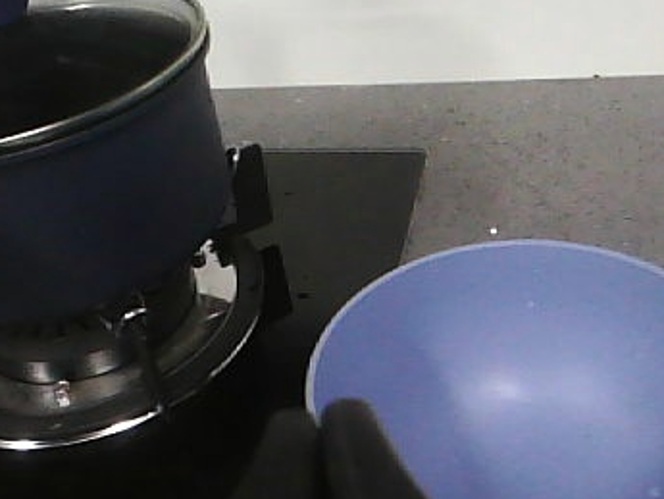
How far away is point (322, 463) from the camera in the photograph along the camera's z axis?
0.10 meters

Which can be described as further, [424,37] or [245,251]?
[424,37]

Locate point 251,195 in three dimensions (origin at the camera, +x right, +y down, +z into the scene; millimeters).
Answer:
(-44, -29, 507)

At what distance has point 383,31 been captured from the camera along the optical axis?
2.158ft

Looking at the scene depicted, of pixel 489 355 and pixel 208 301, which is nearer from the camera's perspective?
pixel 489 355

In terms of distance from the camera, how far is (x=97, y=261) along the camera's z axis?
37.9cm

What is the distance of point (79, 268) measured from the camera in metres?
0.38

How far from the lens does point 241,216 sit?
50.9cm

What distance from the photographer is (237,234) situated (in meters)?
0.51

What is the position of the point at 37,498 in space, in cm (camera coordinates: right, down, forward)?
(-12.3, 10.3, 39.7)

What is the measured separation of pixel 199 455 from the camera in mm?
403

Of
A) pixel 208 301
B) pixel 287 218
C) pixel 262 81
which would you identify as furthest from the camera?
pixel 262 81

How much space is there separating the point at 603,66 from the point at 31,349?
41.9 centimetres

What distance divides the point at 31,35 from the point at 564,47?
375mm

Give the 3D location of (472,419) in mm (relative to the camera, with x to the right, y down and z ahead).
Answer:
(56, 67, 377)

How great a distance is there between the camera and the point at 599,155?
1.839 feet

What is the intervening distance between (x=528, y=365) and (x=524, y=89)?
304 mm

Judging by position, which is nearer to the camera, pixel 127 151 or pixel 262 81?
pixel 127 151

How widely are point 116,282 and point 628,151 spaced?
0.32m

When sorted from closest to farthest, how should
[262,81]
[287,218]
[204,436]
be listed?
[204,436] → [287,218] → [262,81]

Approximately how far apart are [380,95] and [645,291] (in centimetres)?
33.9

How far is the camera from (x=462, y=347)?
381 mm

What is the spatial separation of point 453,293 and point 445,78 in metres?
0.32
